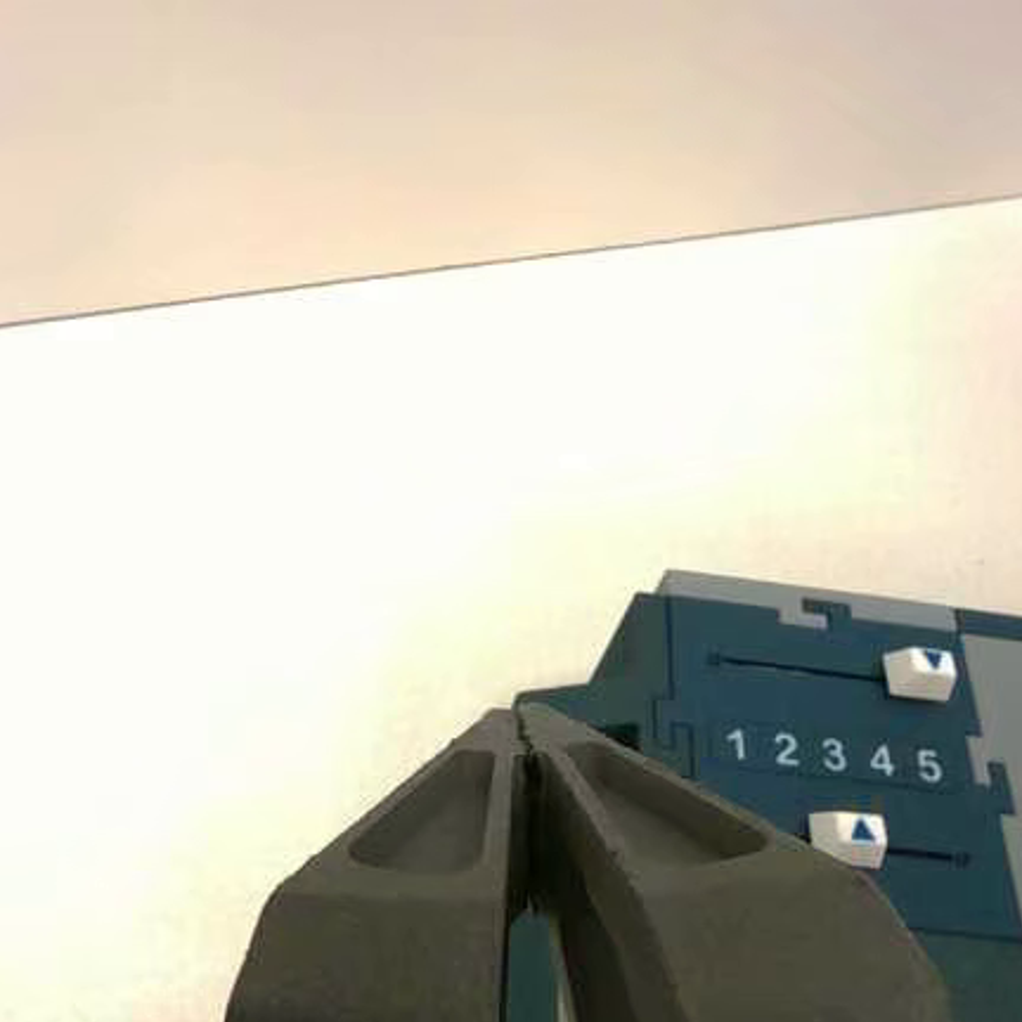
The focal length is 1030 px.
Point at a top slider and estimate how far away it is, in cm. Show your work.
Location: (919, 675)
Endpoints: (882, 670), (957, 677)
Apparent size = √((957 − 882)² + (677 − 670)²) = 75 px
Actual size ≈ 2.2 cm
Depth = focal length × actual size ÷ apparent size = 1030 × 2.2 ÷ 75 = 30.2 cm
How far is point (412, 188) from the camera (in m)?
0.471
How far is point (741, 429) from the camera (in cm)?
49.1
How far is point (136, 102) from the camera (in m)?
0.394
